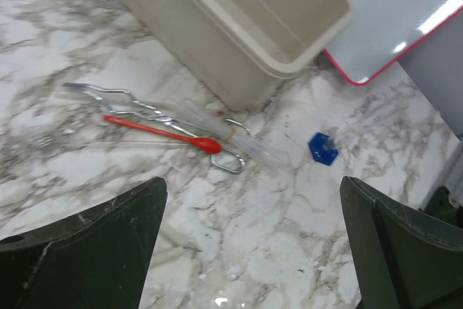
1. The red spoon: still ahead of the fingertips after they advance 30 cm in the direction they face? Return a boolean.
False
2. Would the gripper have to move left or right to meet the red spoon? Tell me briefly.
Left, as far as I can tell.
